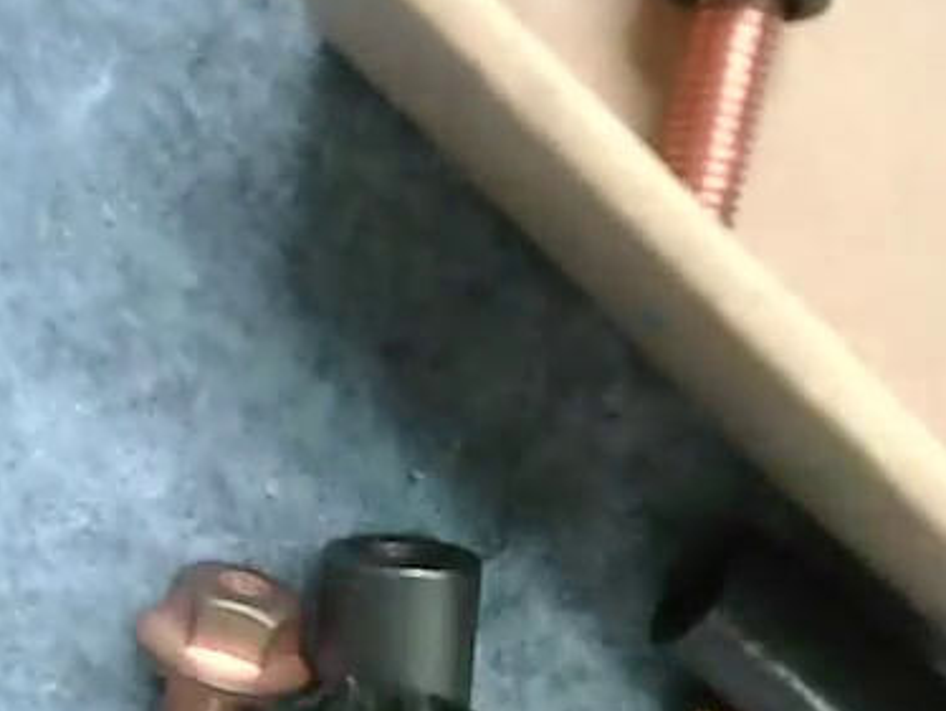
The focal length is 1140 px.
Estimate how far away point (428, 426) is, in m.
0.131
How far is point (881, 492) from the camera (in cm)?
9.0
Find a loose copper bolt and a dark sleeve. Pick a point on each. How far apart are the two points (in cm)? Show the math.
Loose copper bolt: at (223, 633), depth ≈ 12.3 cm
Dark sleeve: at (398, 613), depth ≈ 11.4 cm
Offset across the image ≈ 2.0 cm
Depth offset = 12.3 - 11.4 = 0.9 cm
Total distance = sqrt(offset across the image^2 + depth offset^2) = sqrt(2.0^2 + 0.9^2) = 2.2 cm
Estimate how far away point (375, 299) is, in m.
0.129
